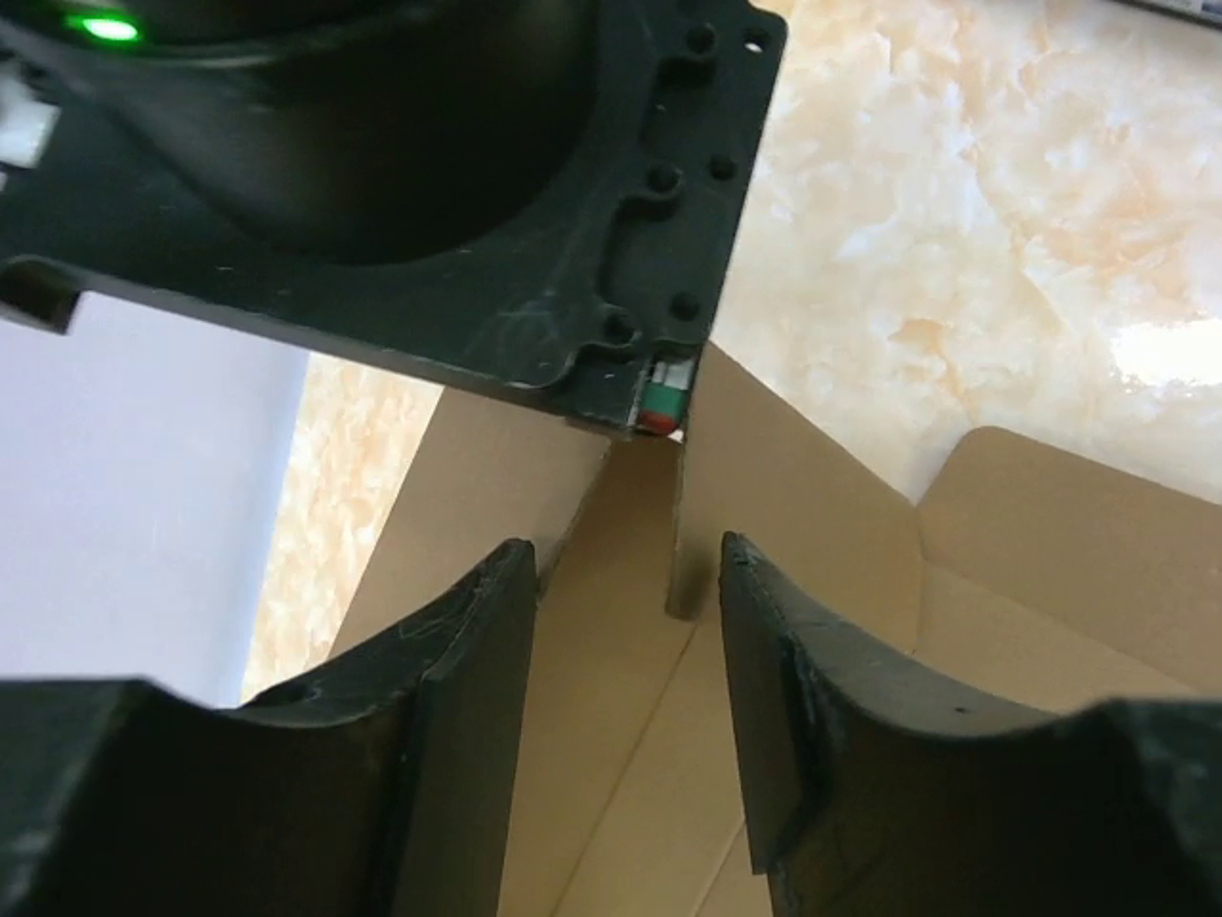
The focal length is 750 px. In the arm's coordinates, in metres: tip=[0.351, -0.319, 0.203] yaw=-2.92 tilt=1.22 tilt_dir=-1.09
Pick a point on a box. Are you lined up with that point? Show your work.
Box: pixel (1051, 577)
Where the gripper would land, going straight down: (651, 560)
Gap right in the picture ≈ 0.054 m
Gap up in the picture ≈ 0.008 m, ignoring height (the point only appears below the landing spot because of the viewpoint)
Picture right, in the arm's axes = (cos(yaw), sin(yaw)) = (cos(-2.92), sin(-2.92)) = (-0.976, -0.220)
Picture up, in the arm's axes = (-sin(yaw), cos(yaw)) = (0.220, -0.976)
Move = gap right · picture right + gap up · picture up = 0.054 · (-0.976, -0.220) + 0.008 · (0.220, -0.976) = (-0.051, -0.020) m
Goal = tip + move = (0.351, -0.319) + (-0.051, -0.020) = (0.300, -0.339) m
Length of the move = √((-0.051)² + (-0.020)²) = 0.055 m
Lined up (within 0.02 m)? 0.055 ≥ 0.02, so no
